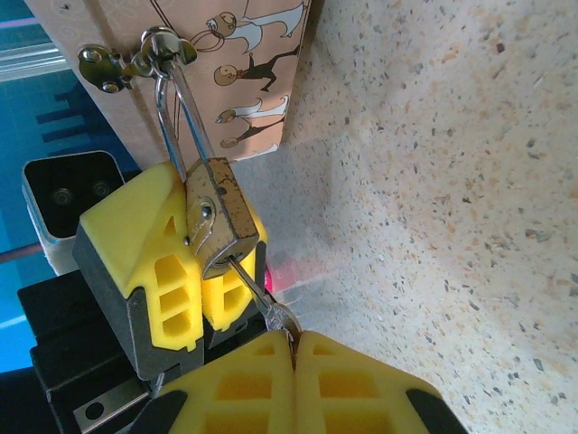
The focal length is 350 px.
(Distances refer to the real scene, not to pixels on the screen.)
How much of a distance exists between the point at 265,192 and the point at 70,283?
0.674 ft

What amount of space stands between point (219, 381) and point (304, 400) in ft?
0.061

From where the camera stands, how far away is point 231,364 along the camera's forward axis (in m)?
0.073

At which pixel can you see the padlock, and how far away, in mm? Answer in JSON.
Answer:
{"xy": [219, 218], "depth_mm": 100}

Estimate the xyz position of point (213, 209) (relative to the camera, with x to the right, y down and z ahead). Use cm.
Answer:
(-2.2, -0.3, 10.1)

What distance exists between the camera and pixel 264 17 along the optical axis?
12.6 cm

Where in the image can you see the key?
(257, 297)

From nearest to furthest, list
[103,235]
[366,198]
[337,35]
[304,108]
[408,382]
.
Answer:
[408,382] → [103,235] → [337,35] → [366,198] → [304,108]

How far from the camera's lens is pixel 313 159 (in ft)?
0.653

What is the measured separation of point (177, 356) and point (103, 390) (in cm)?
3.9

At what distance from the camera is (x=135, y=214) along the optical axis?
0.343 feet

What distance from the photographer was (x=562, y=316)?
0.085 meters

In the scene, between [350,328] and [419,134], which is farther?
[350,328]

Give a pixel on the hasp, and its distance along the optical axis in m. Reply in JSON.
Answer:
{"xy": [127, 59], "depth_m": 0.117}

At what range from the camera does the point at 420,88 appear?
0.104 meters

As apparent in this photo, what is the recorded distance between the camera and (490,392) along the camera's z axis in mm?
119

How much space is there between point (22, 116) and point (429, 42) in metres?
0.873

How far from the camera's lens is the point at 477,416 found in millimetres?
130

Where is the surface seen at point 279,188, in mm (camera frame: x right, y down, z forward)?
(-9, -26, 286)

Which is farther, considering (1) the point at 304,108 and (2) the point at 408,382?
(1) the point at 304,108
